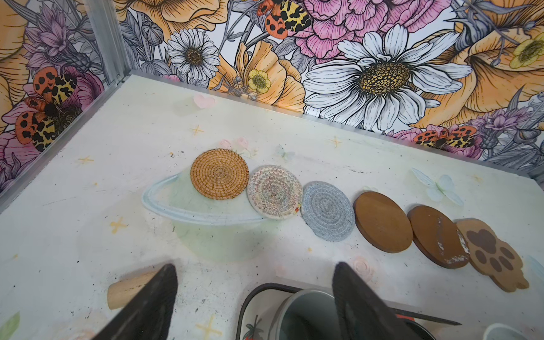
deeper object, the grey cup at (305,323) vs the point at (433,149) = the point at (433,149)
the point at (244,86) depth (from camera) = 21.3 in
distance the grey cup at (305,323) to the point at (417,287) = 8.4 in
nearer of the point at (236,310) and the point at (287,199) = the point at (236,310)
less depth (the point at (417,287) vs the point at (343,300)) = the point at (343,300)
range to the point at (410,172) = 20.9 in
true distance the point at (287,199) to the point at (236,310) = 7.0 in
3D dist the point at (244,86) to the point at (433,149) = 22.1 in
